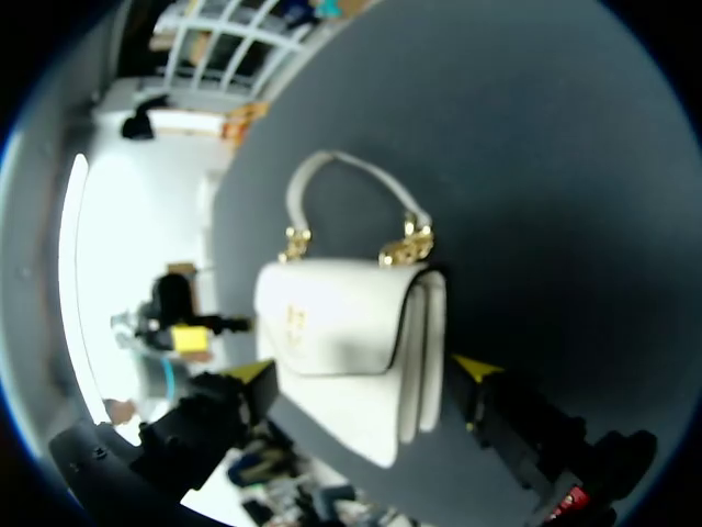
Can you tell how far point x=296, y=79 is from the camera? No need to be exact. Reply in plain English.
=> That's 281 millimeters.
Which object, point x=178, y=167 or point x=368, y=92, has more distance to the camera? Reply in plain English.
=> Looks like point x=178, y=167.
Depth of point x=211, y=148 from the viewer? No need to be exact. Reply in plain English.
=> Looks like 2212 millimeters.
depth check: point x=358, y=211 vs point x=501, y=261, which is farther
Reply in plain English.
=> Point x=358, y=211, it's more distant.
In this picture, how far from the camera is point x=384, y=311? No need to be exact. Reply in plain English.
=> Point x=384, y=311 sits about 116 millimeters away.
